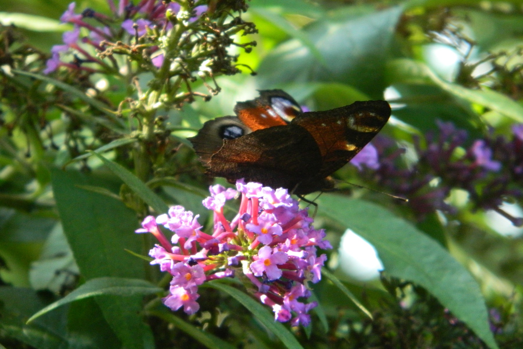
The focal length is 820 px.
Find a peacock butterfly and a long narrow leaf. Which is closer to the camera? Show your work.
Peacock butterfly: pixel (287, 141), depth ≈ 17.7 cm
Long narrow leaf: pixel (103, 290), depth ≈ 15.4 cm
Compare the depths: 15.4 < 17.7
Closer to the camera: long narrow leaf
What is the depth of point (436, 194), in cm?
24.4
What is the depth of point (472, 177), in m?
0.25
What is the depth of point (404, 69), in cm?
25.3
